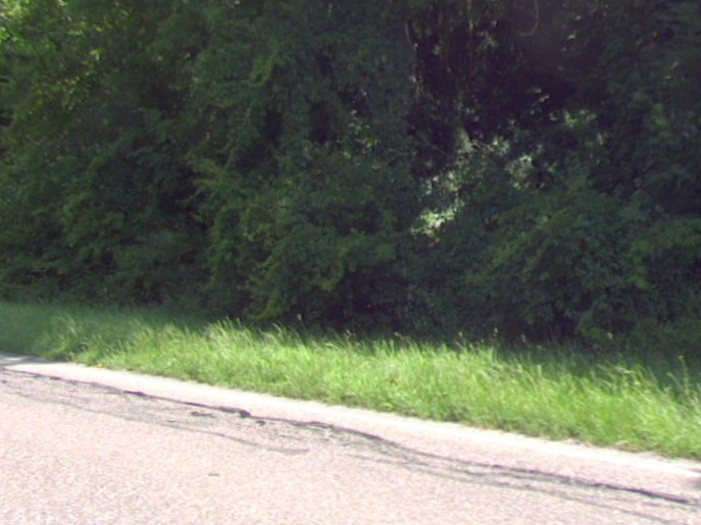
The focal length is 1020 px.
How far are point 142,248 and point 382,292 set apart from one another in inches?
261

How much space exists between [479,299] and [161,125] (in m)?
6.15

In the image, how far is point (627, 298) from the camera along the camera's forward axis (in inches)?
434

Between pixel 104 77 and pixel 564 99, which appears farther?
pixel 104 77

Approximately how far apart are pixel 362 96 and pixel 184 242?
5300 millimetres

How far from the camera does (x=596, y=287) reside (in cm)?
1109

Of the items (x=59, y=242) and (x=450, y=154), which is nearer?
(x=450, y=154)

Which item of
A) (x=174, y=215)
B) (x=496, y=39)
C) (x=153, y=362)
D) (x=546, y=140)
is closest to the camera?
(x=153, y=362)

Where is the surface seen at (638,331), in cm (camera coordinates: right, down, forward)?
(326, 77, 1129)

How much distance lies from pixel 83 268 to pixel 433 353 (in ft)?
34.4

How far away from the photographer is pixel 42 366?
11.2 m

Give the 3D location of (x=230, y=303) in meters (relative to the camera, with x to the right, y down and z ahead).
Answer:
(-1.78, 0.59, 15.92)

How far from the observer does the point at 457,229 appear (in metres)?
16.2

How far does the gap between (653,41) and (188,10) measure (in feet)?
25.3

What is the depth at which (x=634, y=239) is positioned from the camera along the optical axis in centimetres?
1141

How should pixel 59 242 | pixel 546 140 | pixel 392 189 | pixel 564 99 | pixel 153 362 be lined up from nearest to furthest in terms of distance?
pixel 153 362, pixel 392 189, pixel 546 140, pixel 564 99, pixel 59 242

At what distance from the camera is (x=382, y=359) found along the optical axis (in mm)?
9920

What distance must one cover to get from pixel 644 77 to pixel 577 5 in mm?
6030

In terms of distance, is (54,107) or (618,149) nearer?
(618,149)

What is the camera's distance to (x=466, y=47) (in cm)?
1851

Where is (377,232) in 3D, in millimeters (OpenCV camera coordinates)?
(390, -404, 14207)

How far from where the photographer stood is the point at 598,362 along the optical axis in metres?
10.5

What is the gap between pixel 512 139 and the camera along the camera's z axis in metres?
18.1
